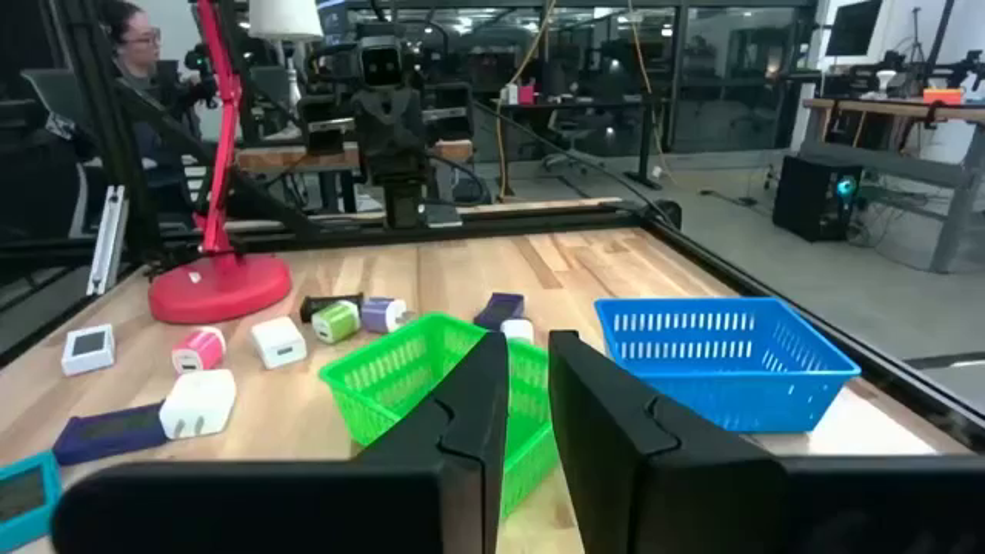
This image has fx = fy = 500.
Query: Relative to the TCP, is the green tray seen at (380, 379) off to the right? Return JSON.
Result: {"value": false}
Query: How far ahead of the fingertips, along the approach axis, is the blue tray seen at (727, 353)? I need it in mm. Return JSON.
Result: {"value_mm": 274}
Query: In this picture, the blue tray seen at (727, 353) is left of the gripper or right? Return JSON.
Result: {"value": "right"}
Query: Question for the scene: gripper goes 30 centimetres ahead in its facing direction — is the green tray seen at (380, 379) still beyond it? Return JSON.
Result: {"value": false}
